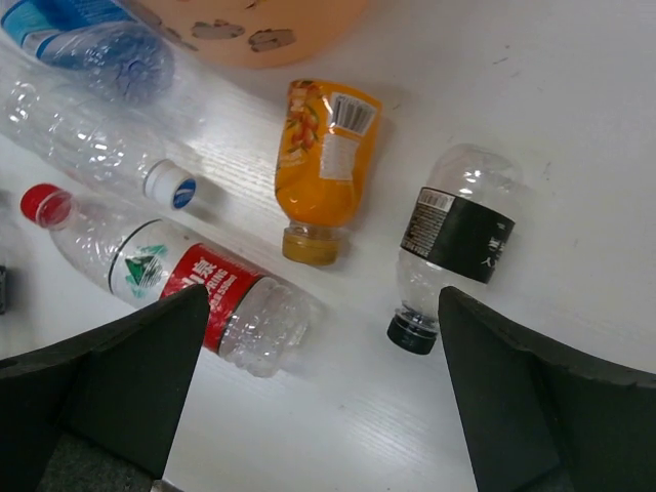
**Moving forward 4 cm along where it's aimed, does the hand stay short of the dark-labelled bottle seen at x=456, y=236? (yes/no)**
Yes.

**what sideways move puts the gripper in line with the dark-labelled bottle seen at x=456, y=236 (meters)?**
0.075 m to the right, approximately.

